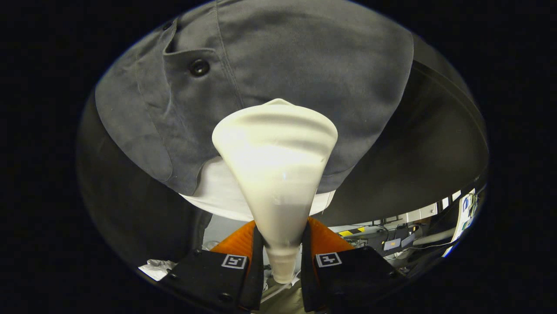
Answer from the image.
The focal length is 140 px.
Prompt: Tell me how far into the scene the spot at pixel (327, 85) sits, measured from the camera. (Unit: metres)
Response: 0.101 metres

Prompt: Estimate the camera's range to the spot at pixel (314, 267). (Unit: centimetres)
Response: 5.6 centimetres

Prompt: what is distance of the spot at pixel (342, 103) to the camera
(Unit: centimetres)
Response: 11.3 centimetres

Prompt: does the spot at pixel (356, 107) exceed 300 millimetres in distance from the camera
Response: no

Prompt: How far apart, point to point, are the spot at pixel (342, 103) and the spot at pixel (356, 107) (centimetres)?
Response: 1.7 centimetres

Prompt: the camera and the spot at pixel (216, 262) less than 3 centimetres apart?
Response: no

